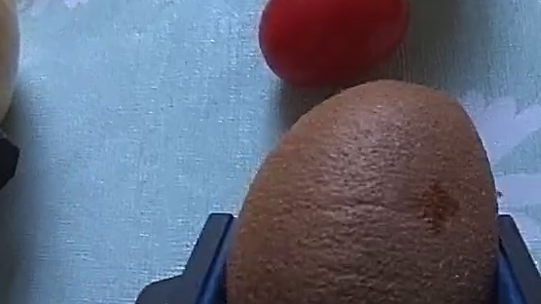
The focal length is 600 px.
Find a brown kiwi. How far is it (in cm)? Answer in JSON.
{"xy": [362, 248], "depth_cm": 9.2}
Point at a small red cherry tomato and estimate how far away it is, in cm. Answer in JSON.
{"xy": [335, 16], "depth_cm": 13.0}
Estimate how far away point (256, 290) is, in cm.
9.4
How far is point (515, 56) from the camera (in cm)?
14.9
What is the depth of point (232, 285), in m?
0.099
